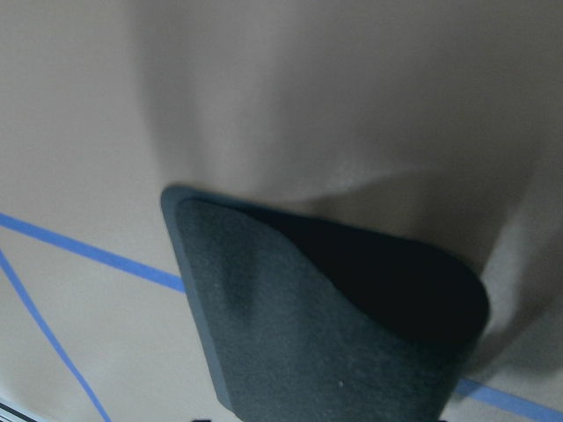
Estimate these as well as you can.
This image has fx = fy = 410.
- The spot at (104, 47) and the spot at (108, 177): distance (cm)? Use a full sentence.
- The estimated distance from the spot at (108, 177) to the spot at (104, 47) is 4.7 centimeters.
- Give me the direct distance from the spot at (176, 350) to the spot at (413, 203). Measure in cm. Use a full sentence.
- Measured in 3D, the distance from the spot at (176, 350) to the spot at (413, 203) is 15.8 centimeters.
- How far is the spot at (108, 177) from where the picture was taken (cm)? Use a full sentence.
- The distance from the camera to the spot at (108, 177) comes out to 13.5 centimeters.
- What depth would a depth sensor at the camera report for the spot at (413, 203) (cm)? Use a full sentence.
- Along the camera's viewing axis, the spot at (413, 203) is 9.7 centimeters out.
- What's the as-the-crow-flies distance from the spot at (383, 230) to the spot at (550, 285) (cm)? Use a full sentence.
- distance from the spot at (383, 230) to the spot at (550, 285) is roughly 4.1 centimeters
